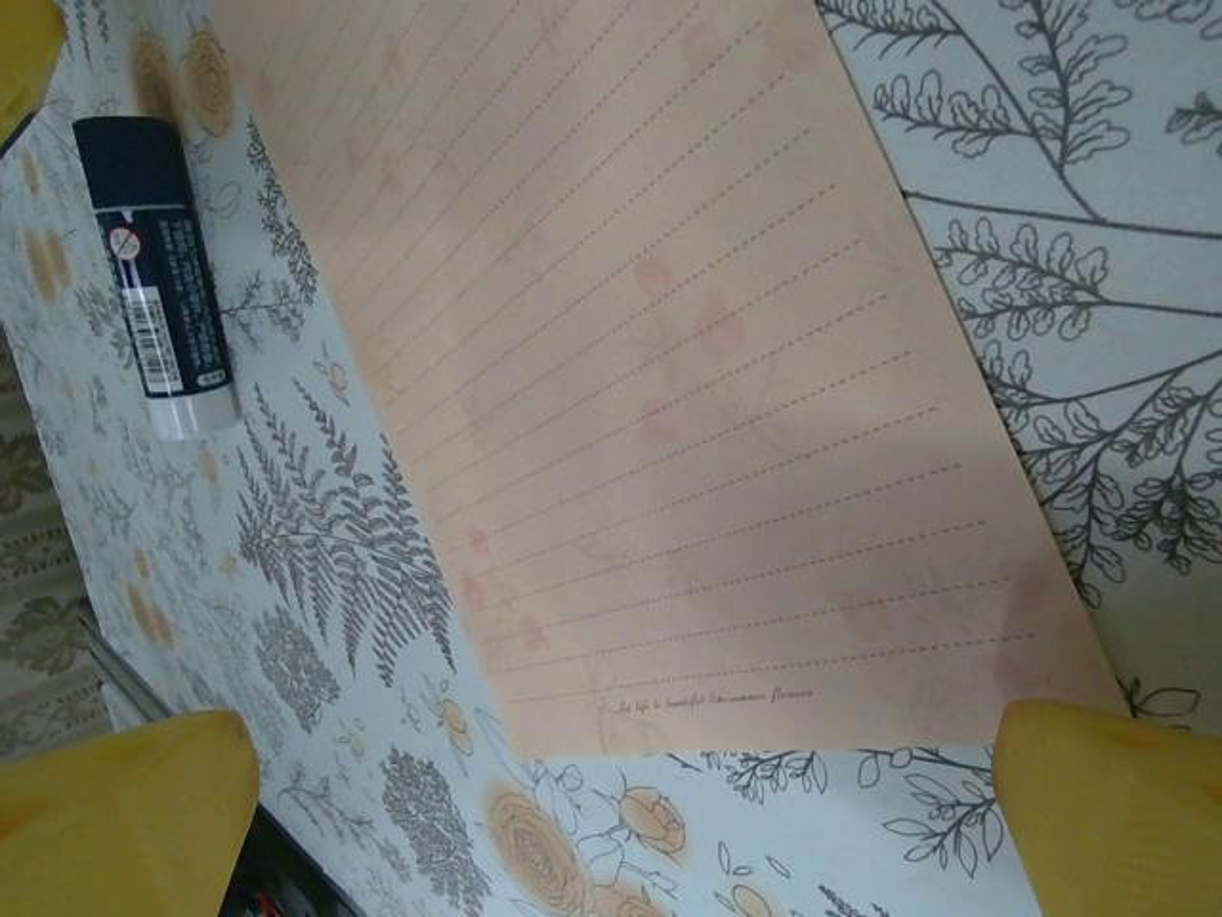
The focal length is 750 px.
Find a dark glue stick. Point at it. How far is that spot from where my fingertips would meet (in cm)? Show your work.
Where the fingertips would meet: at (626, 742), depth ≈ 9.3 cm
Dark glue stick: at (134, 161), depth ≈ 21.6 cm
Ahead = object depth - fingertip depth = 21.6 - 9.3 = 12.3 cm
Right of the fingertips ≈ -14.3 cm
Down from the fingertips ≈ -12.3 cm
Distance = √(ahead² + right² + down²) = √(12.3² + (-14.3)² + (-12.3)²) = 22.5 cm
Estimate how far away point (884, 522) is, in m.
0.106
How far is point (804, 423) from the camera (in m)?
0.110
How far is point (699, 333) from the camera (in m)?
0.119
